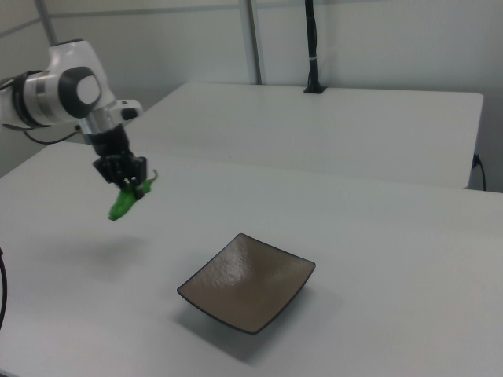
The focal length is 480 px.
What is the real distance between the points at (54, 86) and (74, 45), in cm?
10.9
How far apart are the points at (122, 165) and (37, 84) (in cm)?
24.9
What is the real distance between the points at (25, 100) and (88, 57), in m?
0.145
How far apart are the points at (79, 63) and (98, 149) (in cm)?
18.6
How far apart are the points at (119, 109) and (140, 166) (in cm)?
12.7
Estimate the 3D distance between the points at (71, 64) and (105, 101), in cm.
10.3
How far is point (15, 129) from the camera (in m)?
0.904
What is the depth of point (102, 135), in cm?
98.8
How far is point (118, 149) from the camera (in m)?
1.001
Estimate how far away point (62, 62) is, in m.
0.870
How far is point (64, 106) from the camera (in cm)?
84.3
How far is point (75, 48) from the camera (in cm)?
89.3
